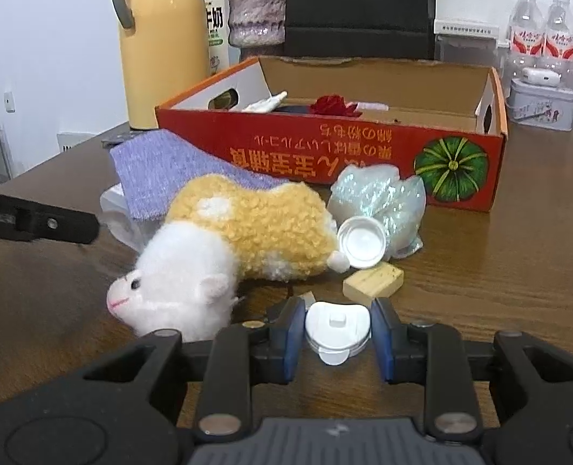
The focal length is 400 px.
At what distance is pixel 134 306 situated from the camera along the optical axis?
177mm

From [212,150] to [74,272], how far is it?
0.175 metres

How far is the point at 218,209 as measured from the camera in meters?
0.217

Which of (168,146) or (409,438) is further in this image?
(168,146)

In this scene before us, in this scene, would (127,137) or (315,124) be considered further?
(127,137)

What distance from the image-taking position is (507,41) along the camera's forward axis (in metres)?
0.485

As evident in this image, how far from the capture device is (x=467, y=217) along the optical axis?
0.294 meters

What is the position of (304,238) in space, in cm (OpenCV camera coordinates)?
(1.0, 0.3, 21.9)

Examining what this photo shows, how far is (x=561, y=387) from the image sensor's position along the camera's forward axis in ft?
0.185

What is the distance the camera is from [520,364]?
0.069m

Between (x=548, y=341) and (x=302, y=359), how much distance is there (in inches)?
5.26

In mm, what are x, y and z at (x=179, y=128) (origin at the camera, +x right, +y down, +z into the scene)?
(-106, -100, 376)

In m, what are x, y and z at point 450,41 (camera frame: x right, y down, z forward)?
(0.235, -0.282, 0.509)

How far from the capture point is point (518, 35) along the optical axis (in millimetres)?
524

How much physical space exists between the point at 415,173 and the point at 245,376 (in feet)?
0.865

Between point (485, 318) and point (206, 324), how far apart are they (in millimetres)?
149

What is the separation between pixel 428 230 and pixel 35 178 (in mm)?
465

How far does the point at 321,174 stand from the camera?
34.2 cm

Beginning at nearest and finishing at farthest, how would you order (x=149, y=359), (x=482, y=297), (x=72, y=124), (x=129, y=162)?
(x=149, y=359)
(x=482, y=297)
(x=129, y=162)
(x=72, y=124)

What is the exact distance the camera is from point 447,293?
22.5 cm

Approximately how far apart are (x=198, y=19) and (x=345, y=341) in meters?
0.539

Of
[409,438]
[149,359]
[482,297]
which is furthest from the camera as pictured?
[482,297]

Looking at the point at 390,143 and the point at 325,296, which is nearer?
the point at 325,296
